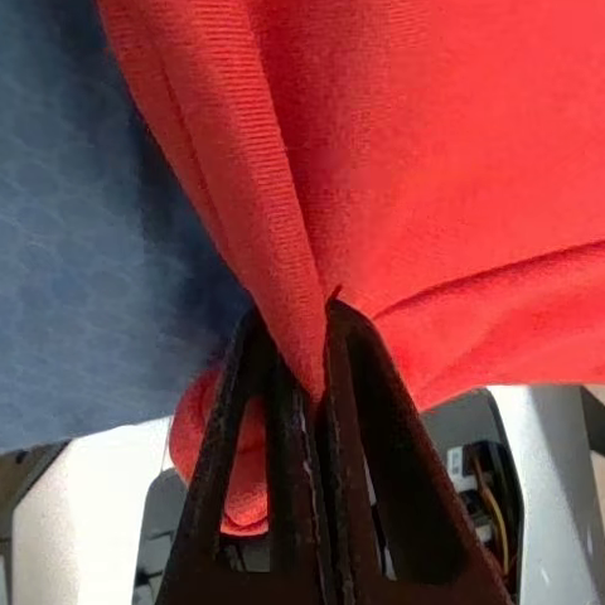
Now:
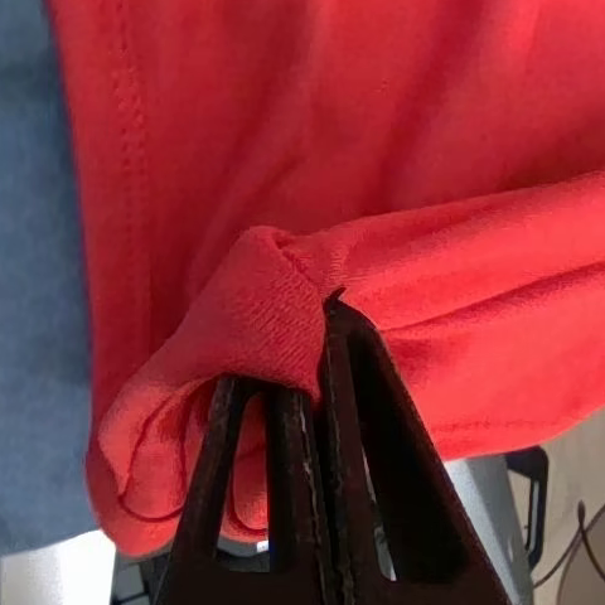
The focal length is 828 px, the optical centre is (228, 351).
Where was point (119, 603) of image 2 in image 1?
[145, 577]
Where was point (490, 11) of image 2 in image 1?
out of view
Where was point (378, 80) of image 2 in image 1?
out of view
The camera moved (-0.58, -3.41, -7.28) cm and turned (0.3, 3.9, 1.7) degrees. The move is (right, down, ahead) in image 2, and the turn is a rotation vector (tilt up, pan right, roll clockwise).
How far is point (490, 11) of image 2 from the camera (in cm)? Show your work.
Same point in image 1: out of view, so can't triangulate
Depth by eye ≈ 15.1 cm
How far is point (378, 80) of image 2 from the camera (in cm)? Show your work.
Same point in image 1: out of view, so can't triangulate
Depth by eye ≈ 15.4 cm
